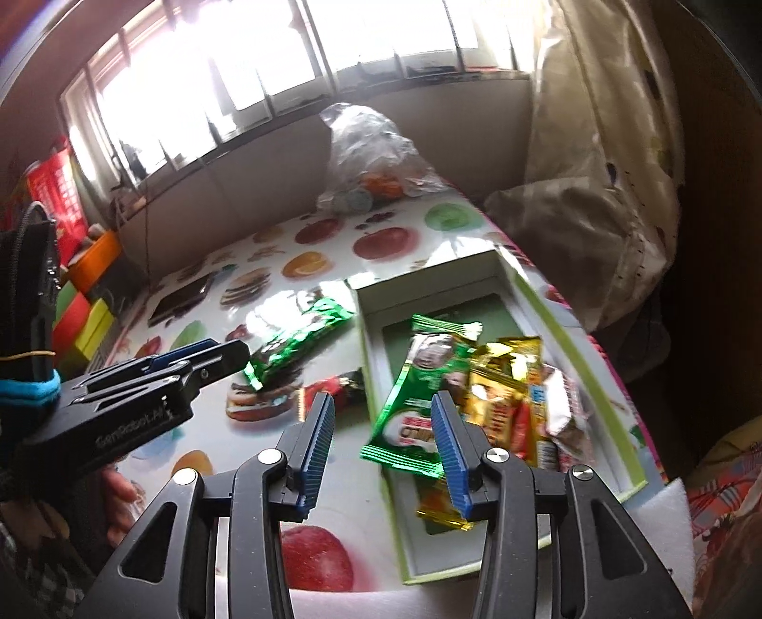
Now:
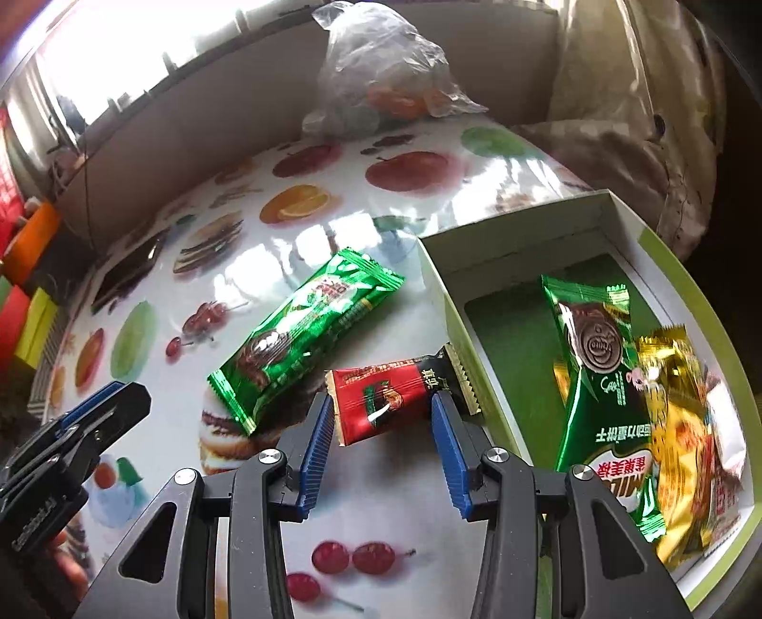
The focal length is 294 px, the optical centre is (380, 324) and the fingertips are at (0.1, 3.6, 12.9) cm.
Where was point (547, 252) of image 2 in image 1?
[451, 295]
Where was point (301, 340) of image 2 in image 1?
[292, 344]
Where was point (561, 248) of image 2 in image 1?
[461, 292]
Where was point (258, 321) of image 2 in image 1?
[272, 336]
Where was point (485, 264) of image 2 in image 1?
[403, 304]
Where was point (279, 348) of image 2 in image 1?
[279, 347]
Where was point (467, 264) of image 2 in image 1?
[390, 305]
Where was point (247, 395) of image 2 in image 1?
[259, 370]
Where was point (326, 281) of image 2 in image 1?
[311, 314]
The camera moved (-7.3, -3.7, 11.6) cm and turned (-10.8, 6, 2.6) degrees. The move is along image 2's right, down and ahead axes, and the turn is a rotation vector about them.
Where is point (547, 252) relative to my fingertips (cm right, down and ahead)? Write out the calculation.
In image 1: (451, 295)
Lens distortion: too large to triangulate
Estimated depth ≈ 16.1 cm
Right of the camera ≈ 10.6 cm
Down from the camera ≈ -4.6 cm
Offset = (right, down, depth) - fingertips = (10.6, -4.6, 16.1) - (0.1, 3.6, 12.9) = (10.5, -8.2, 3.2) cm
Between the fingers? no
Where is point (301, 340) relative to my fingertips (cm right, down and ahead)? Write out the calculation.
In image 1: (292, 344)
Lens distortion: small
With the camera's turn undone = (292, 344) rotated by (10.8, -6, -2.6) degrees = (257, 293)
Disparity in y = 293 - 340 = -47 px
Pixels from centre = 293 - 324 = -31 px
Depth = (focal length * move down - pixels from centre * move ahead) / disparity = (294 * (-3.7) - (-31) * 11.6) / (-47) = (-1087.8 - (-359.6)) / (-47) = -728.2 / (-47) = 15.5 cm
Right of the camera = (x - centre x) * depth / focal length = (301 - 380) * 15.5 / 294 = -4.2 cm
Down from the camera = (y - centre y) * depth / focal length = (340 - 324) * 15.5 / 294 = 0.8 cm
Offset = (right, down, depth) - fingertips = (-4.2, 0.8, 15.5) - (0.1, 3.6, 12.9) = (-4.3, -2.8, 2.6) cm
Between the fingers? no
